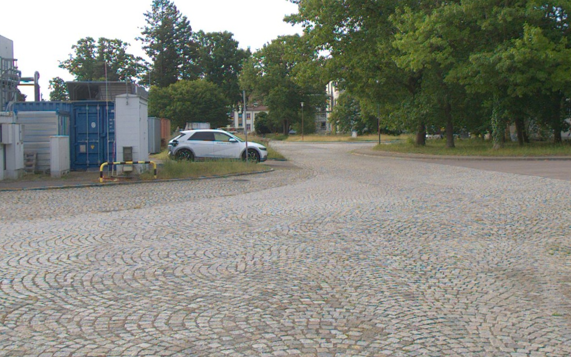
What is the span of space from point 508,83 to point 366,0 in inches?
424

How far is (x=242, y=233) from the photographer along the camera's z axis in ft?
38.2

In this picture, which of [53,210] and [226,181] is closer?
[53,210]

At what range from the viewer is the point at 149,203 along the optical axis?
741 inches

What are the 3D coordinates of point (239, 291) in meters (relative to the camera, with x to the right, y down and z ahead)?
(-0.46, 1.07, 7.44)

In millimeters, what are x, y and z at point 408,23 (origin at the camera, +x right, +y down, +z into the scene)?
(6641, -7976, 39569)

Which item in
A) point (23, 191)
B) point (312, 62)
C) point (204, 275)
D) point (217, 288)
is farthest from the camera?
point (312, 62)

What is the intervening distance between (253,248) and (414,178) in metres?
14.5

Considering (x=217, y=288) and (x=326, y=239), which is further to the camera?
(x=326, y=239)

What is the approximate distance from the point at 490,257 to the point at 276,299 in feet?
12.5

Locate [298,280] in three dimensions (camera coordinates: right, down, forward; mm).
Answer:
(133, 1035, 7943)

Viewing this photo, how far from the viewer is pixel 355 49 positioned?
1790 inches

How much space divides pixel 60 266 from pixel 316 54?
1753 inches

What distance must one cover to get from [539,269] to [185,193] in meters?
13.7

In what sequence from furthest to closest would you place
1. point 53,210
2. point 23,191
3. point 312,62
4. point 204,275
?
point 312,62 → point 23,191 → point 53,210 → point 204,275

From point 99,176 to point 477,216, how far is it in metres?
15.6

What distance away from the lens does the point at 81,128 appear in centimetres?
2878

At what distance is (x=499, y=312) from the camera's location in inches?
264

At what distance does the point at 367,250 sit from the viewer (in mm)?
10152

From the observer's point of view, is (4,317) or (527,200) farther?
(527,200)

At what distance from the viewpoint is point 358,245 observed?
34.2 feet

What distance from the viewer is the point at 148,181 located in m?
24.2

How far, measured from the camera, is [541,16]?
40.3 metres
